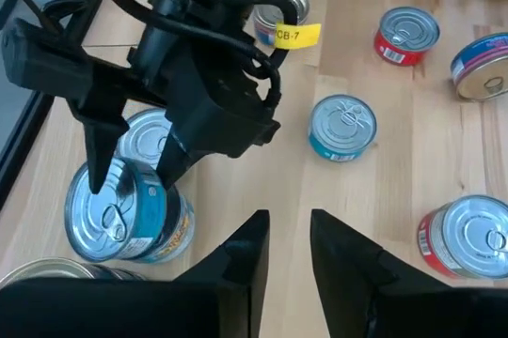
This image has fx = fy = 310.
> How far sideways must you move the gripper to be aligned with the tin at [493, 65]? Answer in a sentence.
The off-center distance of the tin at [493, 65] from the gripper centerline is 28.5 cm to the right.
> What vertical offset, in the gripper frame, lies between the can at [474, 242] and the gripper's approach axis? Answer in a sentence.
On the wrist cam picture, the can at [474, 242] is away from where the fingers aim, vertically, by 11.9 cm down.
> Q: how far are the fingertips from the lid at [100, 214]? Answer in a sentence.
From the end effector fingertips to the lid at [100, 214] it is 17.6 cm.
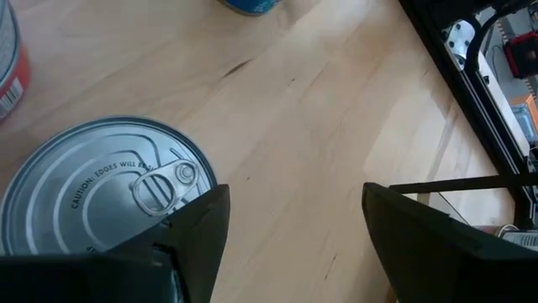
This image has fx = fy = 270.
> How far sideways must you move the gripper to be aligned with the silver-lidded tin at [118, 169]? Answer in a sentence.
The off-center distance of the silver-lidded tin at [118, 169] from the gripper centerline is 7.8 cm to the left.
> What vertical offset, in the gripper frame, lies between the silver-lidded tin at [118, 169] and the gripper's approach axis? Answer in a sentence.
On the wrist cam picture, the silver-lidded tin at [118, 169] is away from where the fingers aim, vertically, by 0.5 cm up.
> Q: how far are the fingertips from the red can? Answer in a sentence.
From the end effector fingertips to the red can it is 12.2 cm.
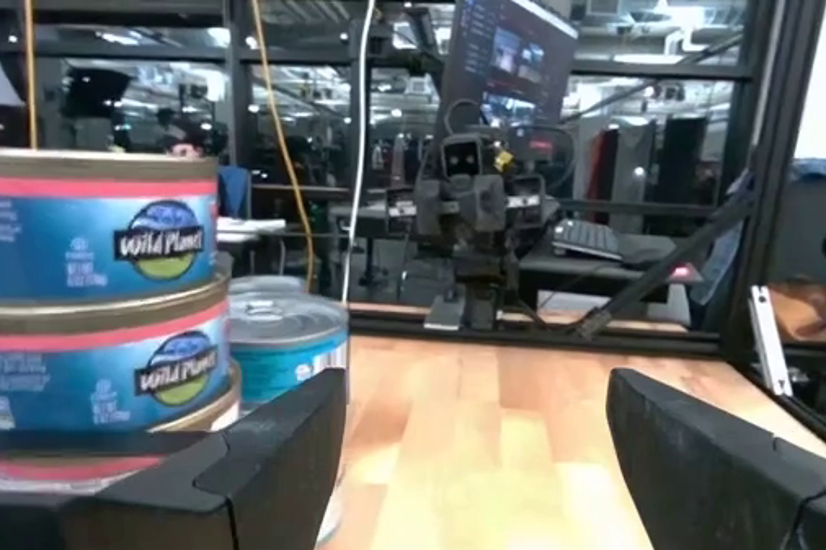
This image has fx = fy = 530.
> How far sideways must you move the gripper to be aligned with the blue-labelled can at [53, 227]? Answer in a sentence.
The off-center distance of the blue-labelled can at [53, 227] from the gripper centerline is 11.1 cm to the left.
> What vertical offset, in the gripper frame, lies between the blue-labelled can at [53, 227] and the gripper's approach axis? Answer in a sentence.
On the wrist cam picture, the blue-labelled can at [53, 227] is away from where the fingers aim, vertically, by 2.5 cm up.
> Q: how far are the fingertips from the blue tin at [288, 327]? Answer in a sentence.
From the end effector fingertips to the blue tin at [288, 327] it is 18.1 cm.
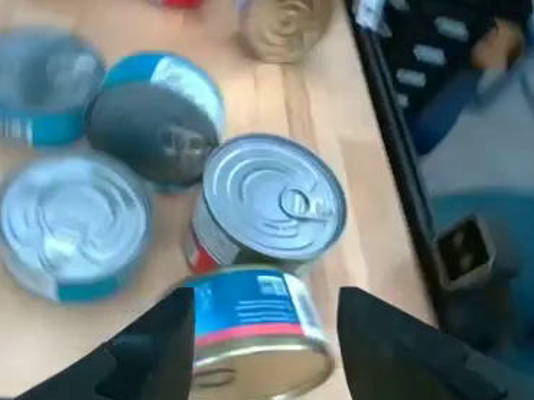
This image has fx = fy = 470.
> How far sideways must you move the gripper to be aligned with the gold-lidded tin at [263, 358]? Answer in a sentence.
The off-center distance of the gold-lidded tin at [263, 358] from the gripper centerline is 1.1 cm to the right.
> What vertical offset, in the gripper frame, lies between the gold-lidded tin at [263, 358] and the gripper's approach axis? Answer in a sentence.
On the wrist cam picture, the gold-lidded tin at [263, 358] is away from where the fingers aim, vertically, by 6.4 cm down.
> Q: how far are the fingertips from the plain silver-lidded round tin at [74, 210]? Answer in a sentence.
From the end effector fingertips to the plain silver-lidded round tin at [74, 210] it is 17.7 cm.
